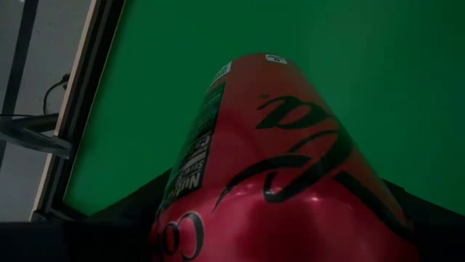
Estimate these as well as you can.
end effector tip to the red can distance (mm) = 58
